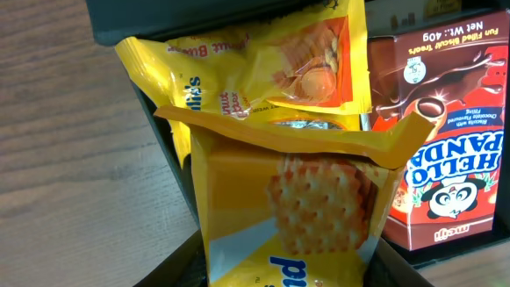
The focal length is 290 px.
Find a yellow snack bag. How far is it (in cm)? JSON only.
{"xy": [240, 70], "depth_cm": 12.8}
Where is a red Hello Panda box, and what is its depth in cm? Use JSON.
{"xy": [437, 66], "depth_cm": 14.3}
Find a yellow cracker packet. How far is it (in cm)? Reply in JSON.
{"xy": [295, 186], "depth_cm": 6.4}
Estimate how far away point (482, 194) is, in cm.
17.6
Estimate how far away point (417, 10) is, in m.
0.17
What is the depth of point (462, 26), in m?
0.14
